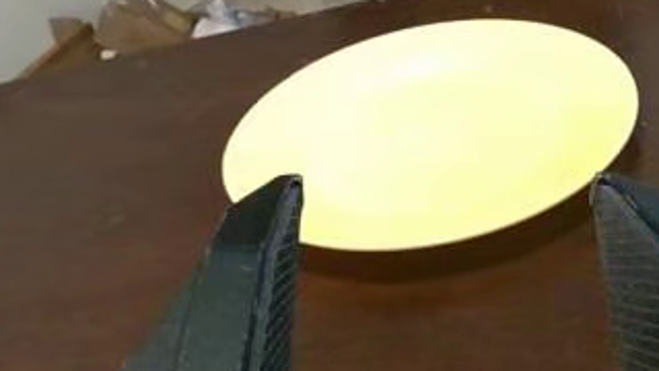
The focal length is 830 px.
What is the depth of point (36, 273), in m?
0.411
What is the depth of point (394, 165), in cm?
41.7
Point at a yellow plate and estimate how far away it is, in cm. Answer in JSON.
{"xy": [427, 135], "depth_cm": 43.6}
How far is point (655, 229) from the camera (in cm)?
9.2
